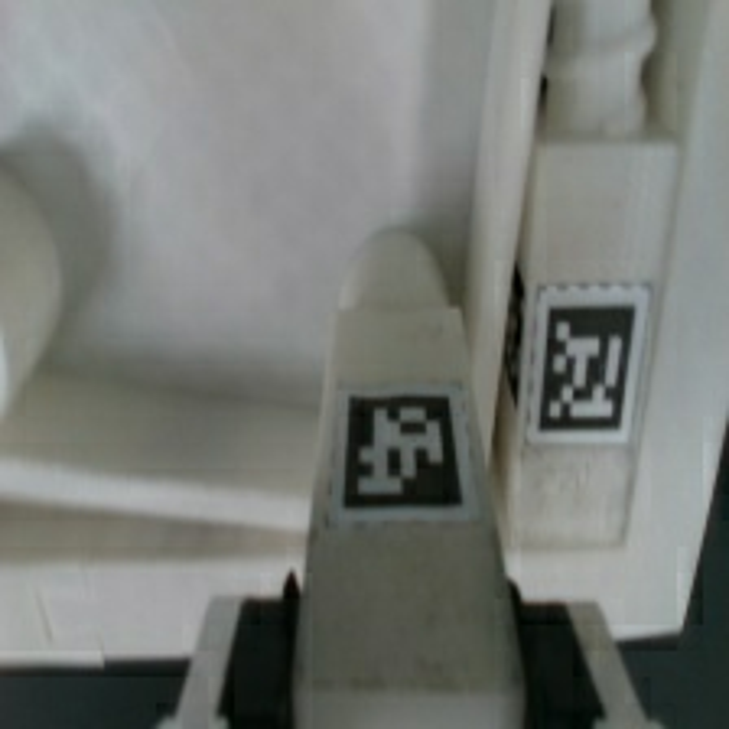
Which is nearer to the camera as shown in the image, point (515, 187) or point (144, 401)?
point (515, 187)

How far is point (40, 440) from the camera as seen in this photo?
14.5 cm

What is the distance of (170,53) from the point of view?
134mm

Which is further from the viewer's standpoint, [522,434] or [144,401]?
[144,401]

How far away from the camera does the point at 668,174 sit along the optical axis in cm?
11.3

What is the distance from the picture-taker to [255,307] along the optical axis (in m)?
0.153

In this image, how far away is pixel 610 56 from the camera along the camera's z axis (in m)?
0.112

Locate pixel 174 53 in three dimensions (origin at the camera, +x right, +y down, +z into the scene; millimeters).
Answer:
(-51, -44, 134)

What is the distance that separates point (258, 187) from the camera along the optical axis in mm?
143

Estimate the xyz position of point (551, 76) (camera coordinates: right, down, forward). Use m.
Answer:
(0.041, -0.036, 0.116)

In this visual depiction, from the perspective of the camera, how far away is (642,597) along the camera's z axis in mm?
145

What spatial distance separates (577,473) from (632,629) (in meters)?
0.037

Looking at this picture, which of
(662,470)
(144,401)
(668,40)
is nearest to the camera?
(668,40)

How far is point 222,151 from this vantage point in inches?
5.54

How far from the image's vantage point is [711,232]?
115mm

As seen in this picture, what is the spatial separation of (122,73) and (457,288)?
96 millimetres

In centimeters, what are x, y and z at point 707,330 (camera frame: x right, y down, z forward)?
(8.0, -0.4, 12.2)

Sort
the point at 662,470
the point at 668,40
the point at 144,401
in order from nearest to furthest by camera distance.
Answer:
the point at 668,40 < the point at 662,470 < the point at 144,401

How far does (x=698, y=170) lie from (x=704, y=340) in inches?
0.96

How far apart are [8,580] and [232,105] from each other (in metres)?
0.104

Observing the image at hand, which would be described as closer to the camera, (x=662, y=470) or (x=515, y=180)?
(x=515, y=180)

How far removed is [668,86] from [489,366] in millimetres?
52
